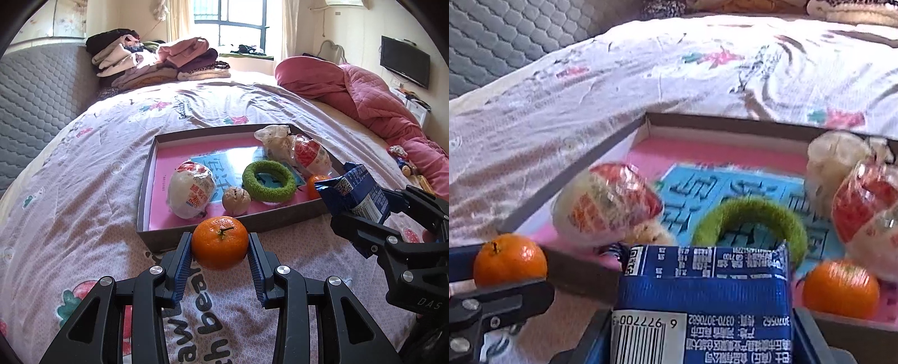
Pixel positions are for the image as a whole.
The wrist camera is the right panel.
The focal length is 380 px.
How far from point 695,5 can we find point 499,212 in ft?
3.864

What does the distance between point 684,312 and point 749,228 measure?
0.170 meters

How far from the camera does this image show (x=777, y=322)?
9.1cm

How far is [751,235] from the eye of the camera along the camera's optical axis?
253 mm

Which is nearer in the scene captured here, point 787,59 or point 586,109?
point 586,109

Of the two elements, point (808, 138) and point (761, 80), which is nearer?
point (808, 138)

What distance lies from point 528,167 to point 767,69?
1.272ft

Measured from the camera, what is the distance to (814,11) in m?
1.080

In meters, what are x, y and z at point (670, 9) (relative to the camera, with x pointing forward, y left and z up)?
(1.276, 0.022, 0.633)

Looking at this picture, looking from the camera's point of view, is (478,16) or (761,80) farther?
(478,16)

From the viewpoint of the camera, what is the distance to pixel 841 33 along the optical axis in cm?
75.5

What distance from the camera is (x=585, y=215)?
24.1 cm

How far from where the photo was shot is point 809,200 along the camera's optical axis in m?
0.272

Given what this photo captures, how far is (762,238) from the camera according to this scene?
9.84 inches

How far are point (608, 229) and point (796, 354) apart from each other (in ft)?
0.574

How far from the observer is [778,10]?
3.768 ft

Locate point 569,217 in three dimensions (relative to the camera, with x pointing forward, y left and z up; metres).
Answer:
(0.242, 0.069, -0.023)
